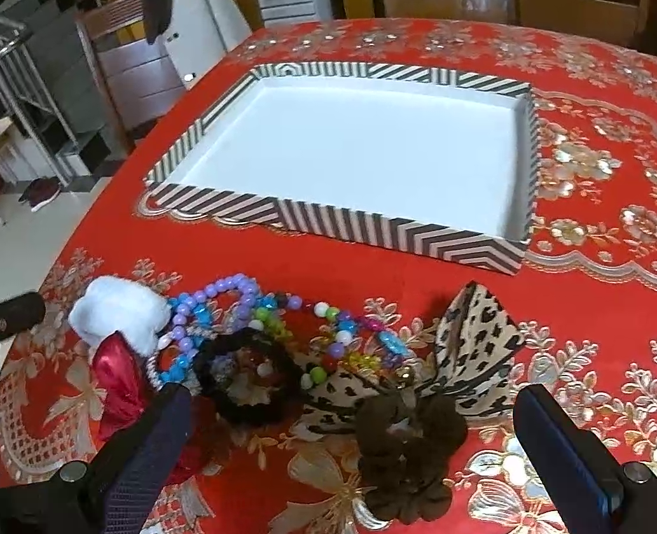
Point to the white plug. not found
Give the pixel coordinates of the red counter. (x=628, y=271)
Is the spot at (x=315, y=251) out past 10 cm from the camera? yes
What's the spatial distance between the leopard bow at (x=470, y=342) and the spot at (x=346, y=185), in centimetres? 18 cm
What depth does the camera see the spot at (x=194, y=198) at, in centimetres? 32 cm
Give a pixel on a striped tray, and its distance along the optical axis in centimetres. (x=495, y=252), 23 cm
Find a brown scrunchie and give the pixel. (x=406, y=447)
